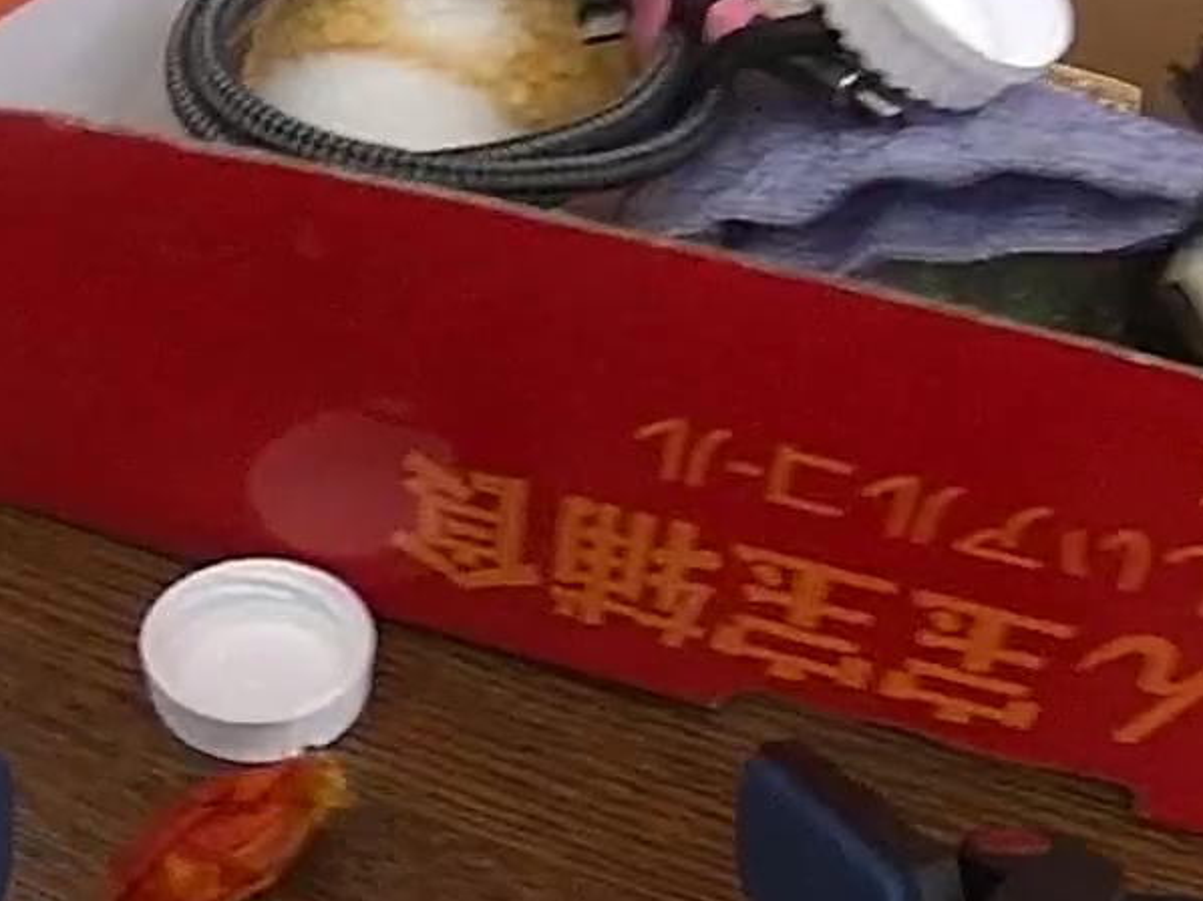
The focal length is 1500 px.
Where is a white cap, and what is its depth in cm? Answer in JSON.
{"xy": [260, 650], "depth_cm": 19.2}
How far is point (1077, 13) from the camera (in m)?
0.327
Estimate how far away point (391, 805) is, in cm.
18.2
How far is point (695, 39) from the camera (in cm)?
22.8
